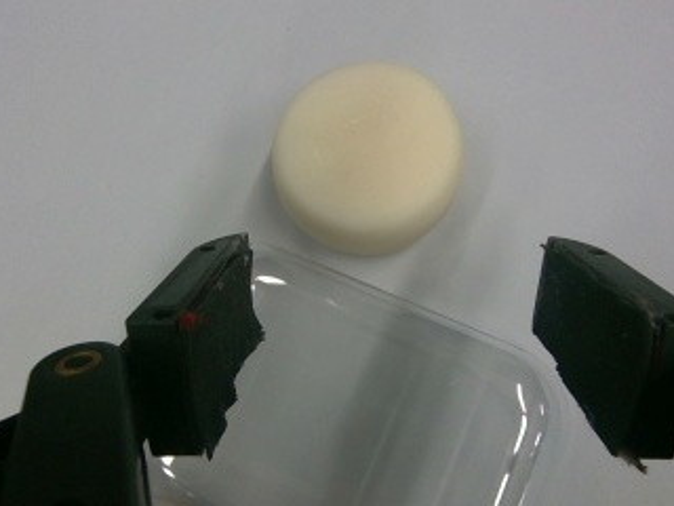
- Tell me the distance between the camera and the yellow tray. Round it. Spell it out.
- no yellow tray in this image
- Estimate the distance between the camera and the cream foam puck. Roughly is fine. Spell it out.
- one hundred forty-seven millimetres
